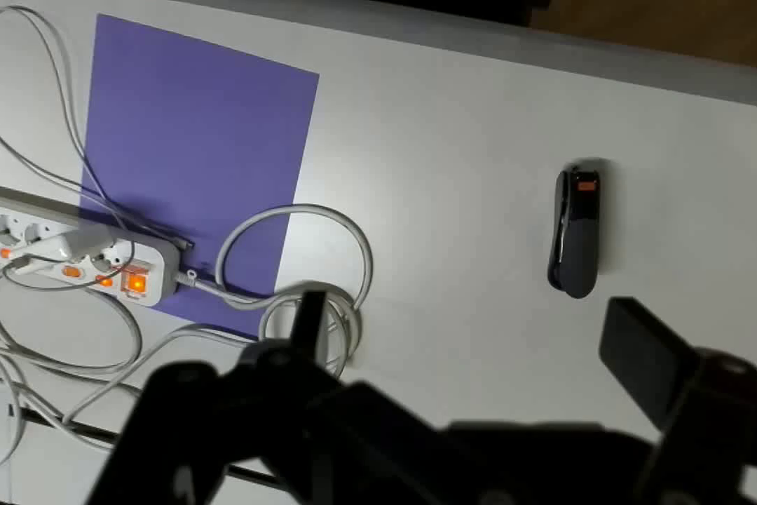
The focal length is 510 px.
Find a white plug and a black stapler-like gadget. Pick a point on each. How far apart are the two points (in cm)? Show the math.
White plug: at (72, 244), depth ≈ 52.5 cm
Black stapler-like gadget: at (580, 235), depth ≈ 50.3 cm
Difference in the image plane ≈ 51.0 cm
Depth difference = 52.5 - 50.3 = 2.2 cm
Total distance = √(difference in the image plane² + depth difference²) = √(51.0² + 2.2²) = 51.0 cm
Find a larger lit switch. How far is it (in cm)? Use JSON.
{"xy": [137, 283], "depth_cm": 60.4}
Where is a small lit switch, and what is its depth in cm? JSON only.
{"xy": [104, 280], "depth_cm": 61.2}
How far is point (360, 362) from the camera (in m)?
0.632
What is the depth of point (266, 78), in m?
0.559
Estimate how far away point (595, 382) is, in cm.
59.6
